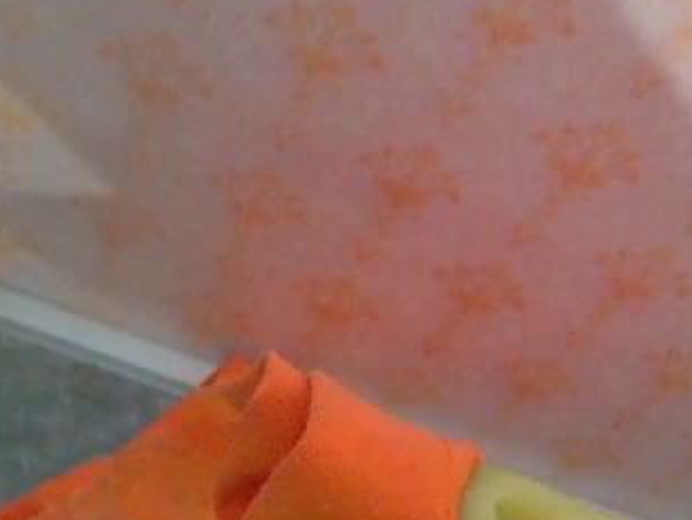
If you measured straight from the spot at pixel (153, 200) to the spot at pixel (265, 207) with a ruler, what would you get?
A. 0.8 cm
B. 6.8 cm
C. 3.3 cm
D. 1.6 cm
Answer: B.
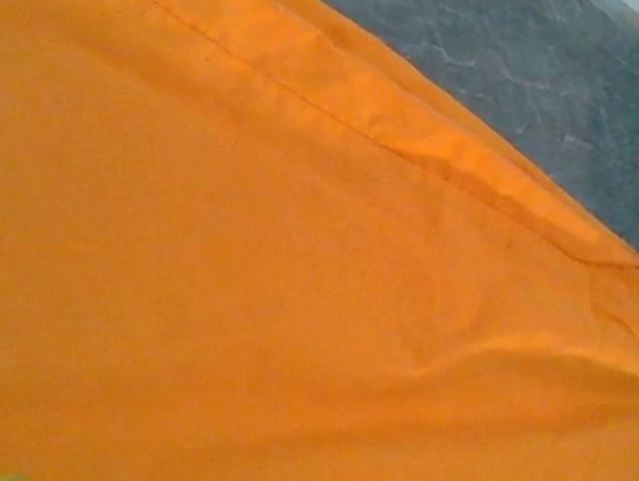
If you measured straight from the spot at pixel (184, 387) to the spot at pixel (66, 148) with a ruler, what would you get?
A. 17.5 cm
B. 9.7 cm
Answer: B.
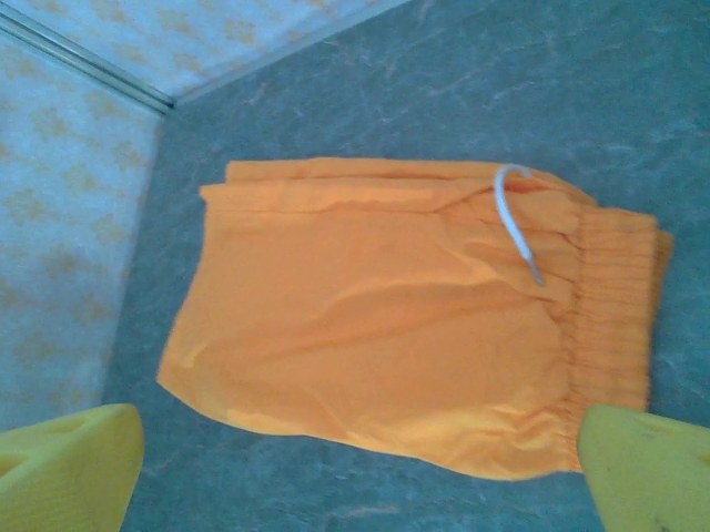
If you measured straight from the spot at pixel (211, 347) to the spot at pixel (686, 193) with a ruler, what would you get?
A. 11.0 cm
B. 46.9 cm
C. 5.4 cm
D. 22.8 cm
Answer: B.
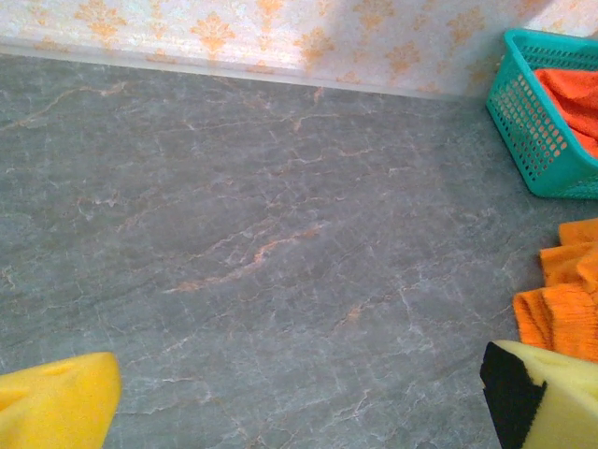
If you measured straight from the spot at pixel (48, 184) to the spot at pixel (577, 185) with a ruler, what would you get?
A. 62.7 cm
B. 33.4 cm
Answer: A.
